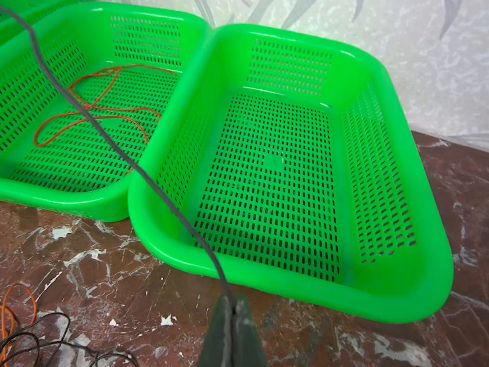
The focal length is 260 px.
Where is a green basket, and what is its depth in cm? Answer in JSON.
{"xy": [281, 155], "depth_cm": 37.9}
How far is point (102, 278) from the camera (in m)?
0.267
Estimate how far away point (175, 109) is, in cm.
27.2
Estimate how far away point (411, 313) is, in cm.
17.4
